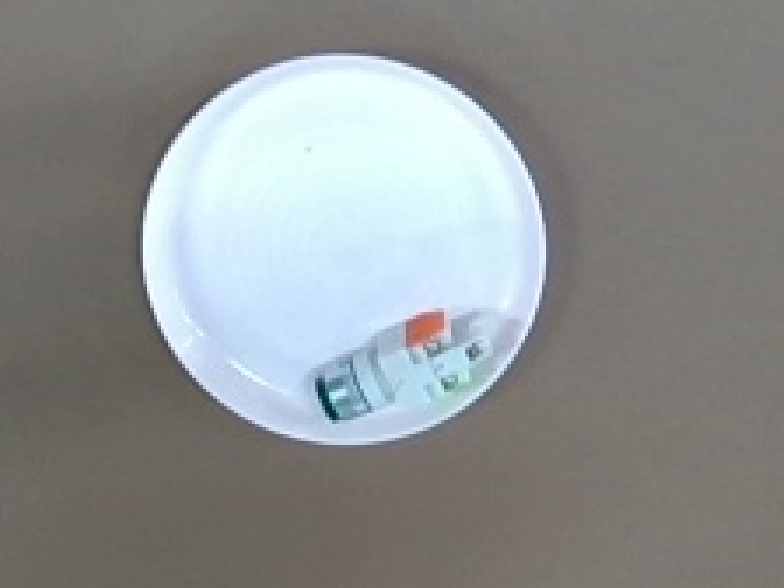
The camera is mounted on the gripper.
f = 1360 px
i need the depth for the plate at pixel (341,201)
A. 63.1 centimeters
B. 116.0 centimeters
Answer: A. 63.1 centimeters
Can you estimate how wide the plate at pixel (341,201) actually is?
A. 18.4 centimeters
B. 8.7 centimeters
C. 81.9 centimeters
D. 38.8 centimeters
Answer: A. 18.4 centimeters
